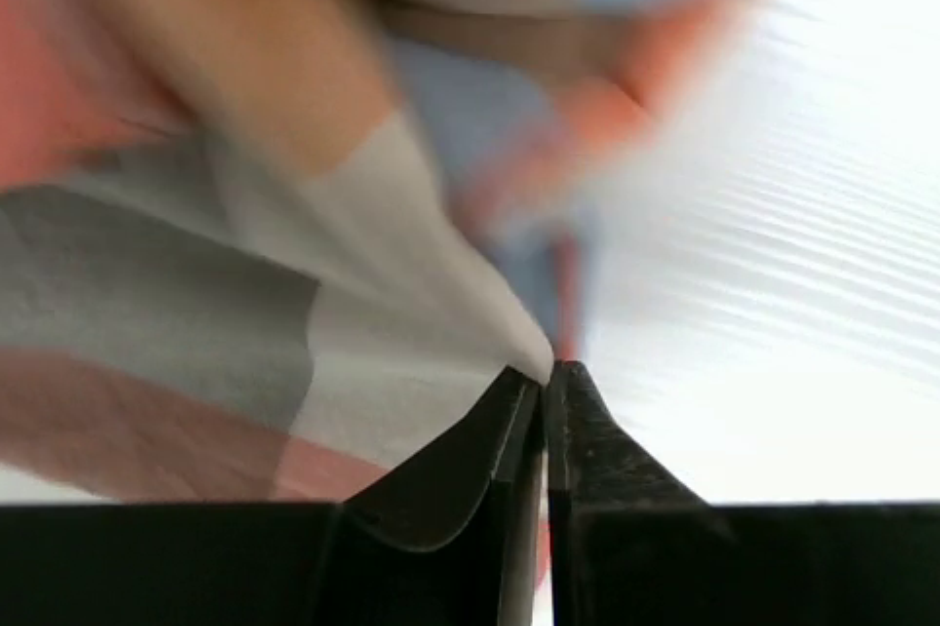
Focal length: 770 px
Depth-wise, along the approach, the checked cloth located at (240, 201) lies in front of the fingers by 3 centimeters.
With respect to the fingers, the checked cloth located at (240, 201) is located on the left.
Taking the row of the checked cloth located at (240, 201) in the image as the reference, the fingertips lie below it.
